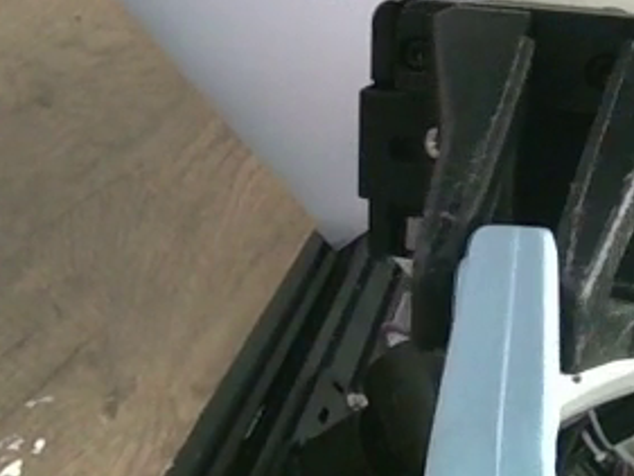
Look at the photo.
[request] Which object has the greater depth, the point at (513,147) or the point at (100,165)?
[reply] Between the point at (513,147) and the point at (100,165), the more distant from the lens is the point at (100,165).
[request] camera to the point at (159,131) distance pls
[reply] The z-distance from the camera to the point at (159,131) is 66.6 cm.
[request] the depth at the point at (222,107)?
[reply] From the viewpoint of this photo, the point at (222,107) is 79.3 cm away.
[request] What's the length of the vector from the point at (222,107) to the point at (100,165)?
[reply] The point at (222,107) and the point at (100,165) sit about 21.4 cm from each other.
